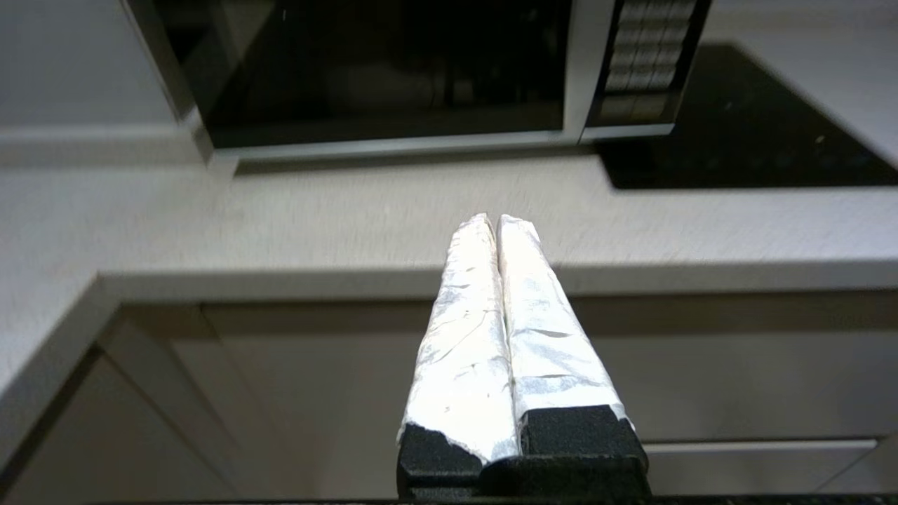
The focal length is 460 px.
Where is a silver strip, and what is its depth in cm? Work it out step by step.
Pixel: (628, 130)
Opposite edges: (582, 134), (673, 128)
Apparent size = sqrt((673 - 582)**2 + (134 - 128)**2) = 91 px
True size ~ 9.6 cm
Depth = focal length * true size / apparent size = 460 * 9.6 / 91 = 48.5 cm
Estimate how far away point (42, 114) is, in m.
0.489
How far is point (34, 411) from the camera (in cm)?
33.8
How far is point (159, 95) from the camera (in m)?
0.470
